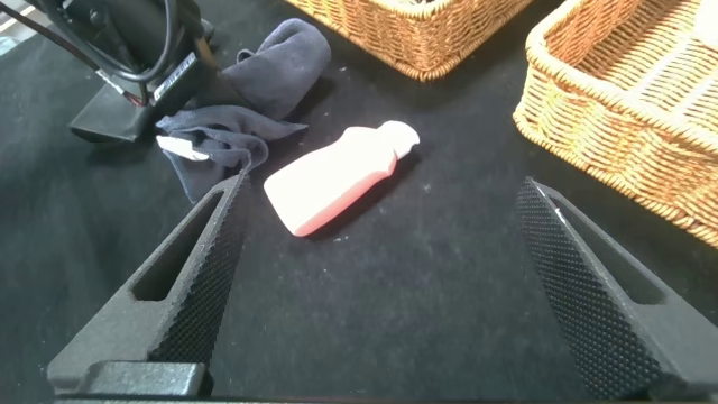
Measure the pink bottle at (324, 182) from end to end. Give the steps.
Actual size ≈ 11.6 cm
Edges: (278, 213), (409, 126)
Size in pixels = √((409 - 278)² + (213 - 126)²) = 157 px
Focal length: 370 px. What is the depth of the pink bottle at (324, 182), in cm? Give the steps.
Depth = focal length · actual size / size in pixels = 370 · 11.6 / 157 = 27.3 cm
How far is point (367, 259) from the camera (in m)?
0.250
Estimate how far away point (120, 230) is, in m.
0.316
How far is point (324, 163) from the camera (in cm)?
26.4
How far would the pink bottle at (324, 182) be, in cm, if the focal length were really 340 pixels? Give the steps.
Depth = focal length · actual size / size in pixels = 340 · 11.6 / 157 = 25.1 cm
